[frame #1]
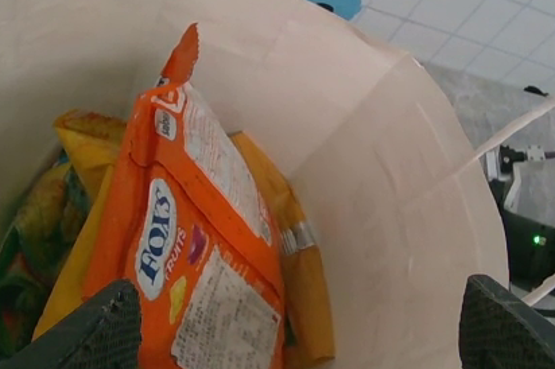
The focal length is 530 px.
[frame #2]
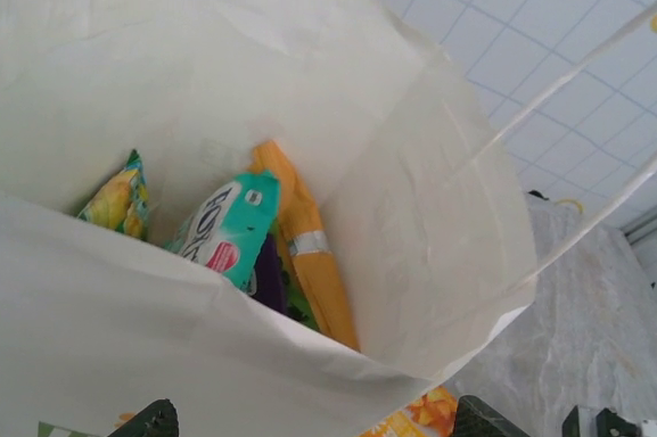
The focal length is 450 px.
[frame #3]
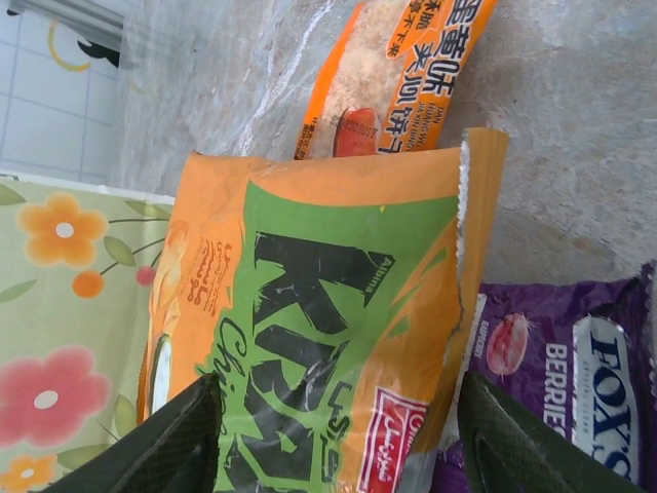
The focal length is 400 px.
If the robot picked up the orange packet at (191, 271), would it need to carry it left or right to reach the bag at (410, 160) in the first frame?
Right.
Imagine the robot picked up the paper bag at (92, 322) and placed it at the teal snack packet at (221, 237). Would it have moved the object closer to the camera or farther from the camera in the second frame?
Farther.
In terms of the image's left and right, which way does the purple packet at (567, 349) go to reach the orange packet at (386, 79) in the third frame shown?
Left.
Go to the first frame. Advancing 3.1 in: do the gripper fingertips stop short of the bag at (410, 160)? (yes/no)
Yes.
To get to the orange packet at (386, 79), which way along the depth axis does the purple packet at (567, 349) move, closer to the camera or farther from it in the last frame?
Farther.
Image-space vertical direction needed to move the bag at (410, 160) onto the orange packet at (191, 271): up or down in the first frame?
Down.
